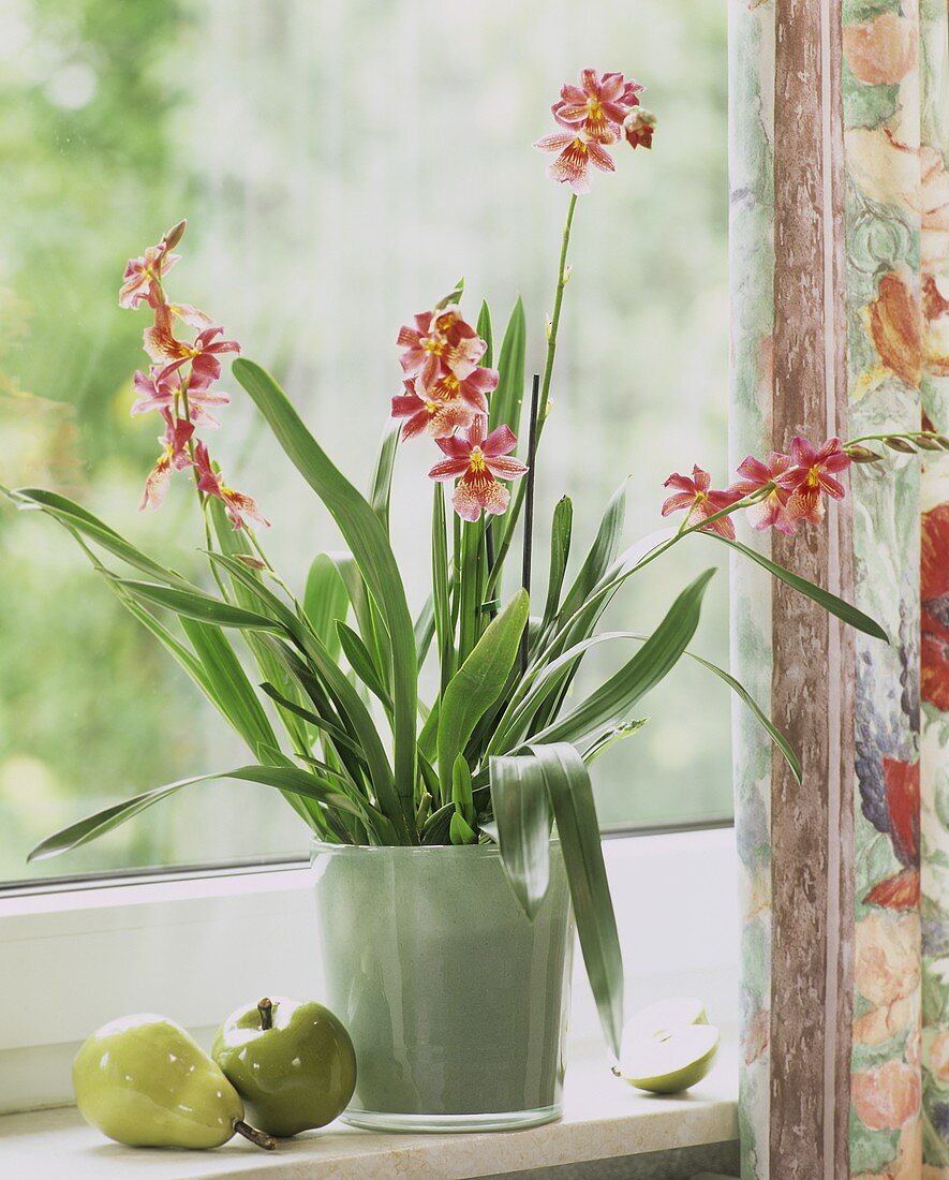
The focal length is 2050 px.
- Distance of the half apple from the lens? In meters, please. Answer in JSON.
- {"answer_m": 1.242}
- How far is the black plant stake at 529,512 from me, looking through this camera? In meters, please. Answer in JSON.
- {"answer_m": 1.124}
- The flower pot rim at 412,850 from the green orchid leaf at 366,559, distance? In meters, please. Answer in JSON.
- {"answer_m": 0.159}
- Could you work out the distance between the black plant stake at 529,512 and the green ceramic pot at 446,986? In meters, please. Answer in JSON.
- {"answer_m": 0.258}
